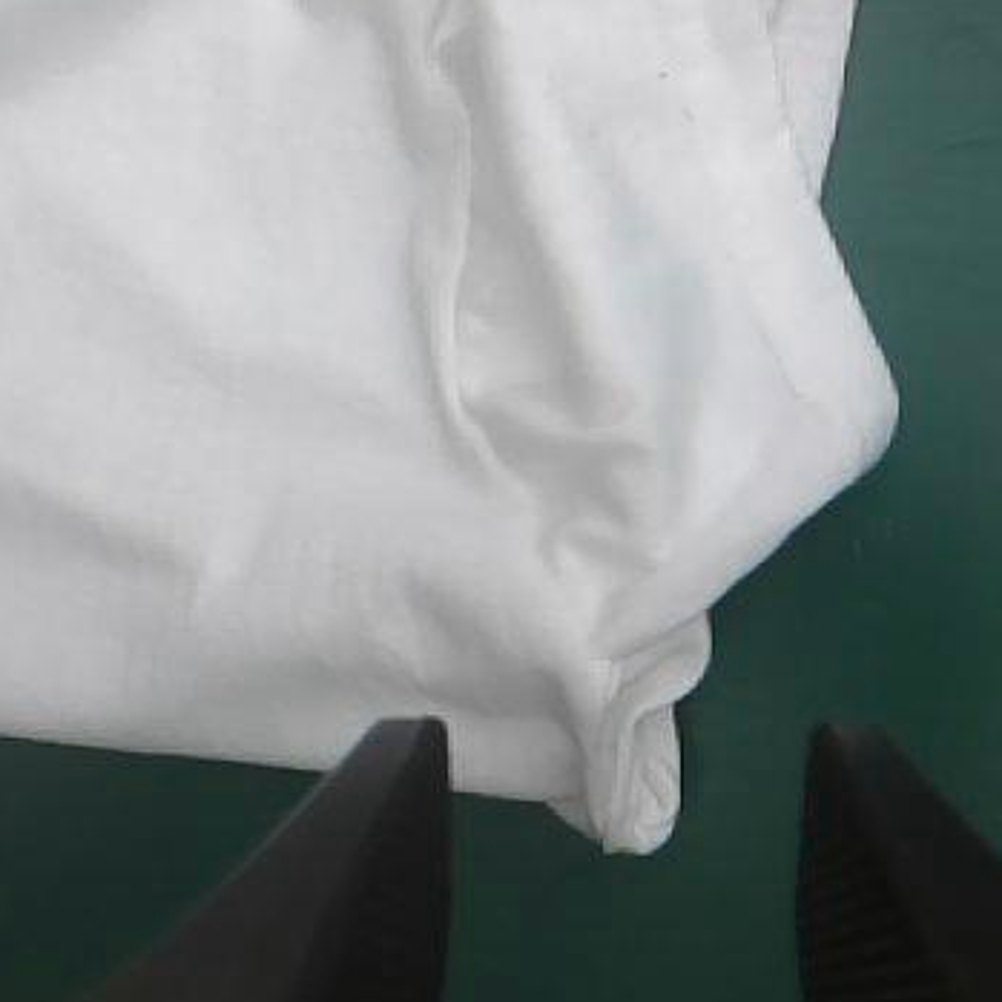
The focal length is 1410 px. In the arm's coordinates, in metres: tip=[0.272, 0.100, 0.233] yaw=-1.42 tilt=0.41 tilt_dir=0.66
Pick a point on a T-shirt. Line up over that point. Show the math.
T-shirt: at (641, 690)
Going straight down, the gripper lands at: (774, 617)
Gap right in the picture ≈ -0.021 m
Gap up in the picture ≈ -0.011 m
Picture right, in the arm's axes = (cos(yaw), sin(yaw)) = (cos(-1.42), sin(-1.42)) = (0.150, -0.989)
Picture up, in the arm's axes = (-sin(yaw), cos(yaw)) = (0.989, 0.150)
Move = gap right × picture right + gap up × picture up = -0.021 × (0.150, -0.989) + (-0.011) × (0.989, 0.150) = (-0.014, 0.019) m
New position = tip + move = (0.272, 0.100) + (-0.014, 0.019) = (0.258, 0.119) m
Length of the move = √((-0.014)² + 0.019²) = 0.024 m
Already lined up (within 0.02 m)? 0.024 ≥ 0.02, so no
